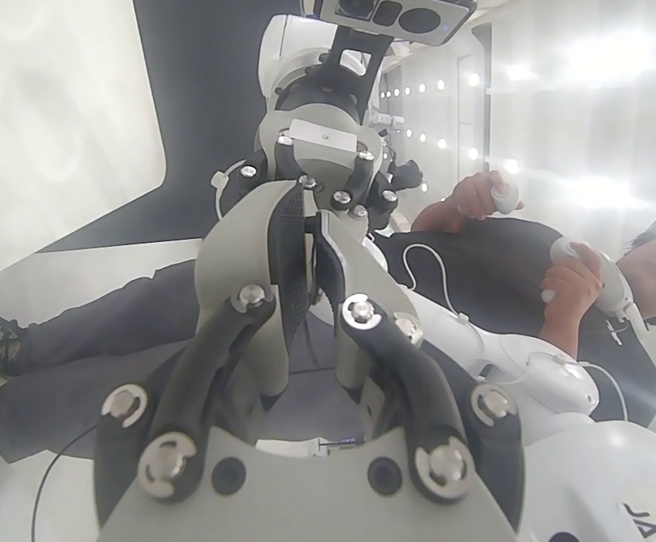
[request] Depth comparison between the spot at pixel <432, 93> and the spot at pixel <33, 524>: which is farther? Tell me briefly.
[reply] The spot at pixel <432, 93>, it's more distant.
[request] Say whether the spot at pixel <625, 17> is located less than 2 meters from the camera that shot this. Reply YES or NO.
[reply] NO
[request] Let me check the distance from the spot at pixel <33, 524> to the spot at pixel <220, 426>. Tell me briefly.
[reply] Roughly 0.86 meters.
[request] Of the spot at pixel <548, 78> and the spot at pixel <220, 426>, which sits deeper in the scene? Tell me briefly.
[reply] The spot at pixel <548, 78>, by depth.
